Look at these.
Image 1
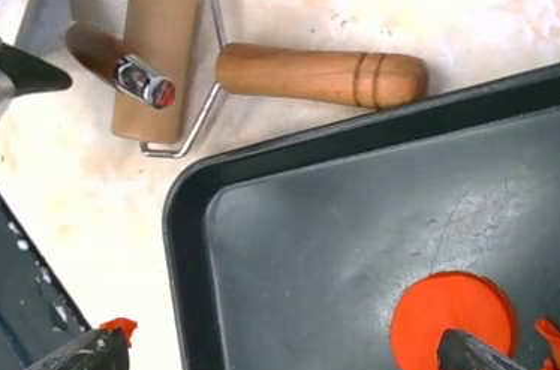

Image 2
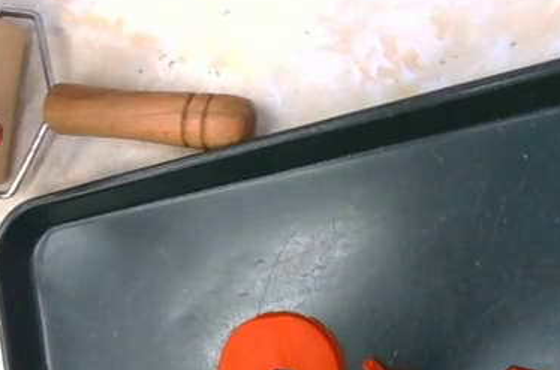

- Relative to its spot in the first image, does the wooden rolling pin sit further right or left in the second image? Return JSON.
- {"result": "left"}
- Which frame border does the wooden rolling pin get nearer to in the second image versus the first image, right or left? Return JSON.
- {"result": "left"}
